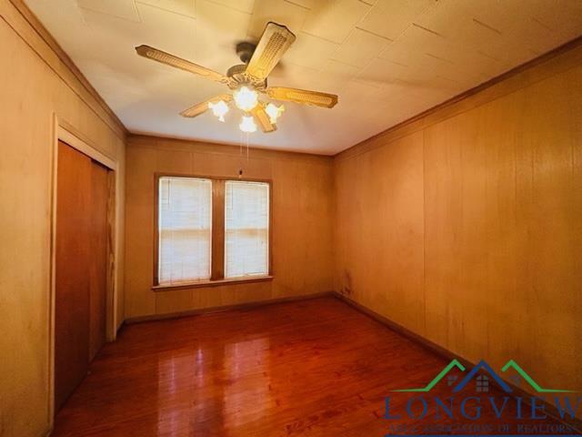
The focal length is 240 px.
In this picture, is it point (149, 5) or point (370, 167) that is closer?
point (149, 5)

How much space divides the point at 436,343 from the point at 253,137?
3.31 metres

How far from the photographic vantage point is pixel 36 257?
1.41 m

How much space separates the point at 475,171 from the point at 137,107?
10.9ft

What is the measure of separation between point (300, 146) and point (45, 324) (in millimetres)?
3334

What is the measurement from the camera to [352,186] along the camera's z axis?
3.82m

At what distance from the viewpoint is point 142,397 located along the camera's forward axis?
1.87m

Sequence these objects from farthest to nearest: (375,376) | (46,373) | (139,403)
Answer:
1. (375,376)
2. (139,403)
3. (46,373)

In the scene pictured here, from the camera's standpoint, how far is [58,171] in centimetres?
169

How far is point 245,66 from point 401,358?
9.47 ft

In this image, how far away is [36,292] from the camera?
1408 millimetres

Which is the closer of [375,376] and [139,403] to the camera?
[139,403]

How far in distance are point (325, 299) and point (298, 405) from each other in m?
2.37

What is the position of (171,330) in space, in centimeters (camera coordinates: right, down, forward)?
(-150, 140, 298)

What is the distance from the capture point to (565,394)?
1.60 metres

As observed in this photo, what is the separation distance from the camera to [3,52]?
1.15 metres

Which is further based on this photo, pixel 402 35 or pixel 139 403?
pixel 139 403

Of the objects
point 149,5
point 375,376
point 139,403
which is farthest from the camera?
point 375,376

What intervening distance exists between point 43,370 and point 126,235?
77.0 inches

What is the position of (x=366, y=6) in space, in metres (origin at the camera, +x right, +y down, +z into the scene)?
(0.40, -1.13, 1.27)

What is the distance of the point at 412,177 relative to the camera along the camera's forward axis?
275cm

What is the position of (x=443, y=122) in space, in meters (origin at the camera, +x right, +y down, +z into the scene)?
(1.53, -0.96, 2.39)

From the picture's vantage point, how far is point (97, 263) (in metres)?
2.42
